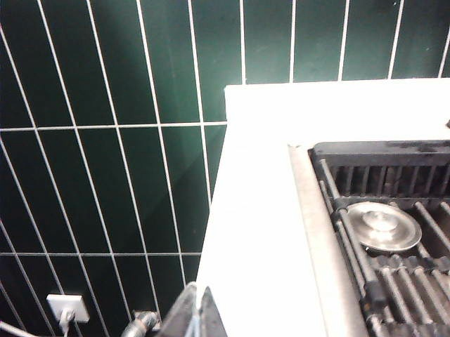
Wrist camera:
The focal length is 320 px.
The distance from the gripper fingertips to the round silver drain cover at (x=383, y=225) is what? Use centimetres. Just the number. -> 32.2
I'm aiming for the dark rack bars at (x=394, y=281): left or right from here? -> right
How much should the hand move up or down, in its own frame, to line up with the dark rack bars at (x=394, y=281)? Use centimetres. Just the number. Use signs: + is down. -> 16.8
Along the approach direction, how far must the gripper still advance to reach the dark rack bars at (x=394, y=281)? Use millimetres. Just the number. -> 157
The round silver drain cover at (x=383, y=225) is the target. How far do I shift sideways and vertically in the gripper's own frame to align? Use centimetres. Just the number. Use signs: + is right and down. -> 17.8, 15.0
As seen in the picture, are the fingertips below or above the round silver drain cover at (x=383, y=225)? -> below
